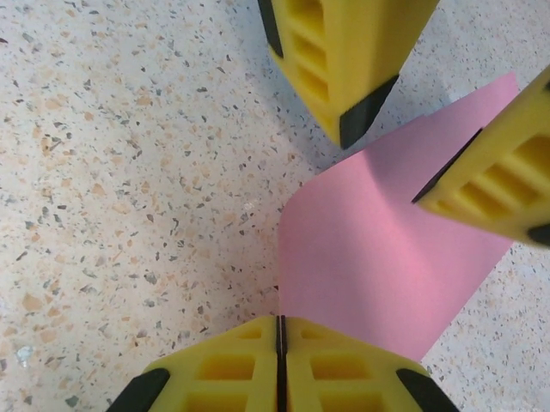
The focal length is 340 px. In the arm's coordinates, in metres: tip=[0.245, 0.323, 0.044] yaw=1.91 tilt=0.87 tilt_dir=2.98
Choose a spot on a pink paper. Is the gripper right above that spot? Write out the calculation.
Pink paper: pixel (382, 270)
Spot straight below the gripper: (233, 327)
Error right in the image: about 0.071 m
Error up in the image: about 0.024 m
Image right, in the arm's axes = (cos(yaw), sin(yaw)) = (cos(1.91), sin(1.91)) = (-0.333, 0.943)
Image up, in the arm's axes = (-sin(yaw), cos(yaw)) = (-0.943, -0.333)
Move = error right * image right + error up * image up = 0.071 * (-0.333, 0.943) + 0.024 * (-0.943, -0.333) = (-0.046, 0.059) m
New position = tip + move = (0.245, 0.323) + (-0.046, 0.059) = (0.199, 0.382) m
Distance to move = sqrt((-0.046)^2 + 0.059^2) = 0.075 m
Lined up (within 0.02 m)? 0.075 >= 0.02, so no
